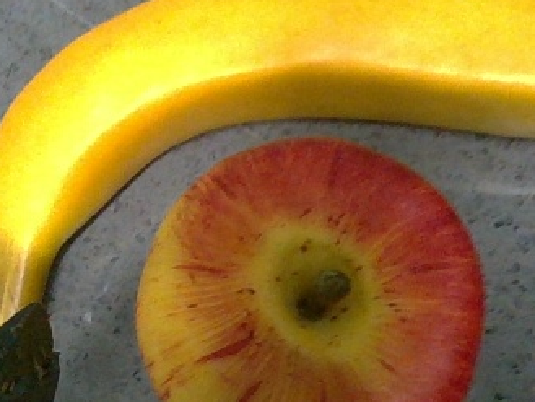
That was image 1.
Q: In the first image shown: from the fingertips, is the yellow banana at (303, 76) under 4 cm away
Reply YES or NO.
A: NO.
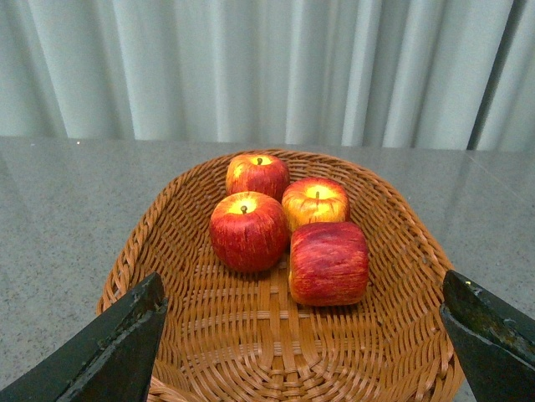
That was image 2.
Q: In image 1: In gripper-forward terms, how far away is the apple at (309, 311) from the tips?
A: 1.1 cm forward.
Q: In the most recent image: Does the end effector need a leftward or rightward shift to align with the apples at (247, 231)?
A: For the apples at (247, 231), it's left.
